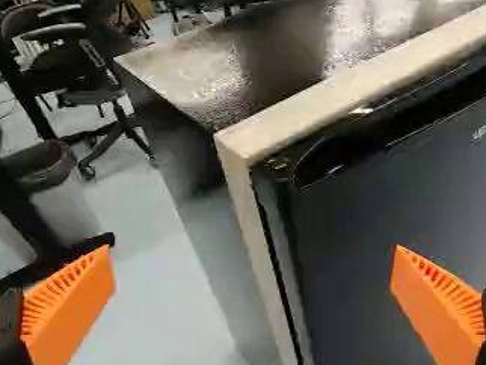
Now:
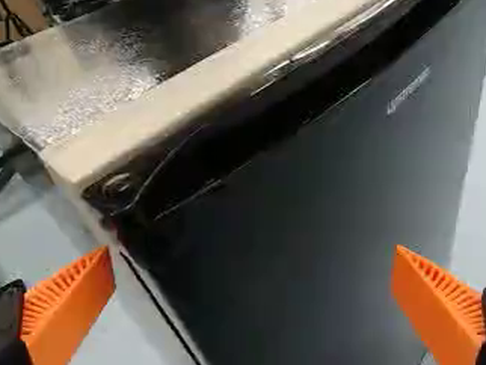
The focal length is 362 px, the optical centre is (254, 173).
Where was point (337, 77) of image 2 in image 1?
[435, 105]
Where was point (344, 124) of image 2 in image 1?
[436, 143]
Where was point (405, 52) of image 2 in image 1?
out of view
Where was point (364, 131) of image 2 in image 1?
[451, 150]
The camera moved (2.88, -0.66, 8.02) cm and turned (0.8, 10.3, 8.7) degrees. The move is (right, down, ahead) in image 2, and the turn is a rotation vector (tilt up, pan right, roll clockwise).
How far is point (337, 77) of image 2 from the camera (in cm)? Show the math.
Match in image 1: (435, 105)
Lens distortion: small
Without the rotation = (435, 105) rotated by (-0.8, -10.3, -8.7) degrees = (349, 94)
Disparity in y = 94 − 77 = 17 px
Pixels from centre = 94 − 173 = -79 px
Depth = (focal length × move down − pixels from centre × move ahead) ÷ disparity = (362 × (-0.66) − (-79) × 8.02) ÷ 17 = (-238.92 − (-633.58)) ÷ 17 = 394.66 ÷ 17 = 23.2 cm
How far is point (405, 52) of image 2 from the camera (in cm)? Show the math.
Match in image 1: out of view, so can't triangulate
Depth ≈ 26.2 cm
